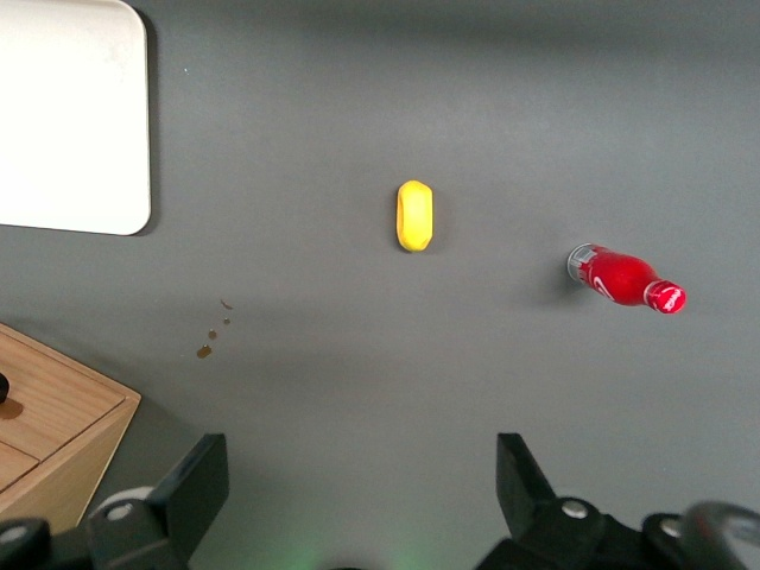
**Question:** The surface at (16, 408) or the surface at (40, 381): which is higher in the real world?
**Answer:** It's the surface at (16, 408).

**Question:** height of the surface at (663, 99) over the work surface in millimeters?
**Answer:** Its height is 0 millimeters.

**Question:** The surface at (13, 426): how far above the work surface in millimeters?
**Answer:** It's 131 millimeters up.

